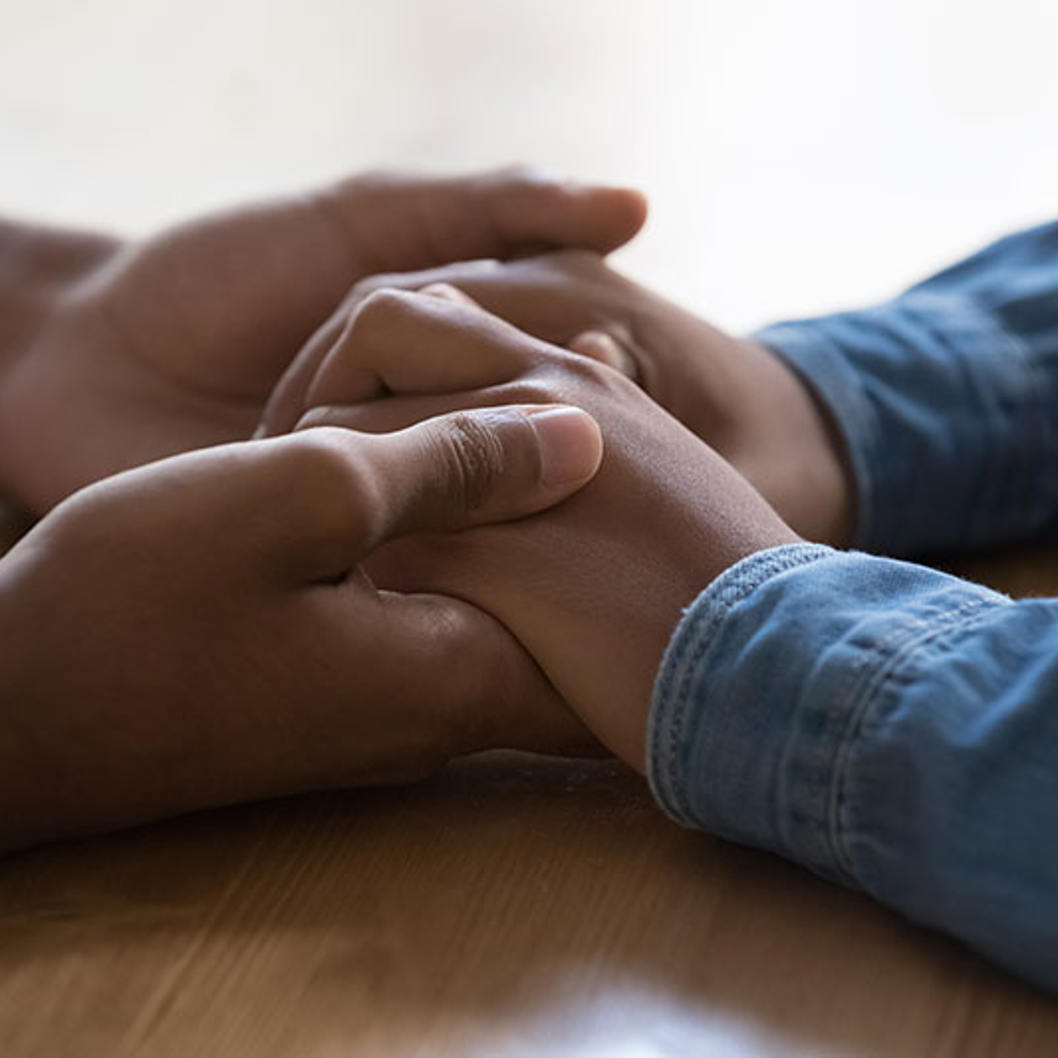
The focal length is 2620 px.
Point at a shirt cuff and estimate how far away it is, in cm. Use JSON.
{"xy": [791, 691], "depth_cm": 59.3}
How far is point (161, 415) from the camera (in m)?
0.811
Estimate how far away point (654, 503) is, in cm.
66.6
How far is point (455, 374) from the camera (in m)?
0.711
